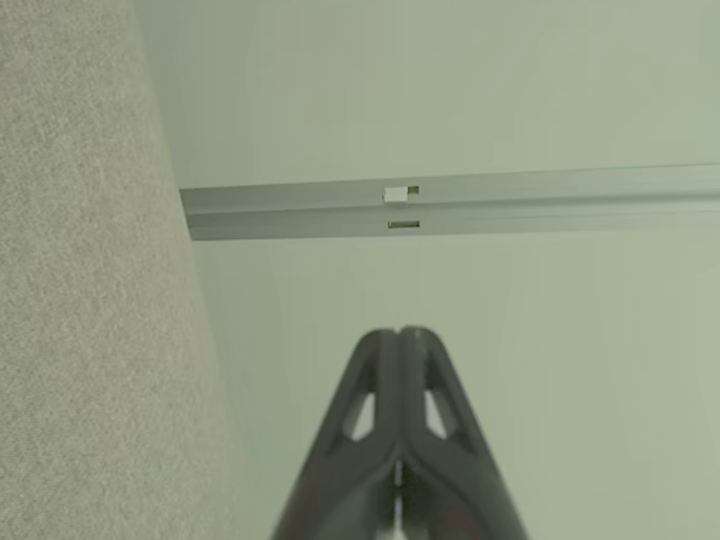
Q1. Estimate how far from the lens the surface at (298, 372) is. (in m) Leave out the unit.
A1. 0.792

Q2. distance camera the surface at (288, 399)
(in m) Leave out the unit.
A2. 0.809

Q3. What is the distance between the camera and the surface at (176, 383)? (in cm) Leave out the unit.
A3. 36.9

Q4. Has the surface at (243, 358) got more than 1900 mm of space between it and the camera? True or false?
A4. False.

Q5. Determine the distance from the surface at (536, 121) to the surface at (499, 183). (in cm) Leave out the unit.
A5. 6.6

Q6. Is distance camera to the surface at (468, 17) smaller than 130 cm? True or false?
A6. True.

